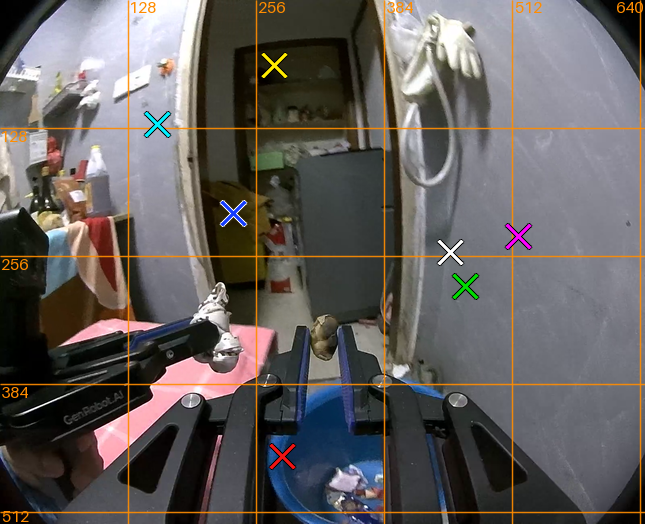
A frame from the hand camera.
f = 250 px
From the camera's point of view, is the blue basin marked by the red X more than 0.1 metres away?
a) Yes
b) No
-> a
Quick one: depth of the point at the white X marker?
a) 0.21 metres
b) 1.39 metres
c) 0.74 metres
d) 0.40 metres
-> c
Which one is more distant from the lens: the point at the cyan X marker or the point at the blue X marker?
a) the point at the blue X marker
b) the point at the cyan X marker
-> a
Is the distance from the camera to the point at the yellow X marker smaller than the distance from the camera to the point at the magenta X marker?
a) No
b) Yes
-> a
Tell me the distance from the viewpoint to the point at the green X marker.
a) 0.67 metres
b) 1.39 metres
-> a
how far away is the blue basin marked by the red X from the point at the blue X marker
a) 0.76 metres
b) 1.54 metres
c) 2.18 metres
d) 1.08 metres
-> b
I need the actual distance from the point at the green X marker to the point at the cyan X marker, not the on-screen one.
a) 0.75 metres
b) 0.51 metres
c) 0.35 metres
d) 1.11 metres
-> d
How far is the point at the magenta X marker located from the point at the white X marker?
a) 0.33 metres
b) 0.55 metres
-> a
